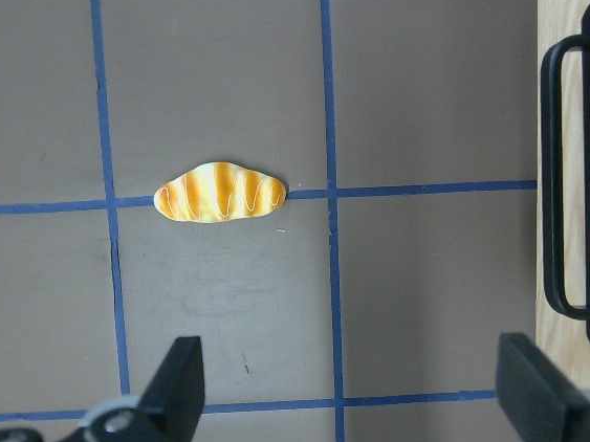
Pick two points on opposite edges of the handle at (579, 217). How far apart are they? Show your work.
Actual size ~ 17.5 cm
Endpoints: (578, 35), (581, 320)
Size in the image = sqrt((581 - 578)**2 + (320 - 35)**2) = 285 px
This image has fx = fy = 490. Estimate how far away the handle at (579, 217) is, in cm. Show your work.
Distance from the camera = focal length * actual size / size in the image = 490 * 17.5 / 285 = 30.1 cm
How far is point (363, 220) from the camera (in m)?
0.535
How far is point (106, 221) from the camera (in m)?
0.530
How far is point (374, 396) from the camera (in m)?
0.558
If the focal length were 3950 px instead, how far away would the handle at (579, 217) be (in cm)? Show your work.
Distance from the camera = focal length * actual size / size in the image = 3950 * 17.5 / 285 = 242.5 cm
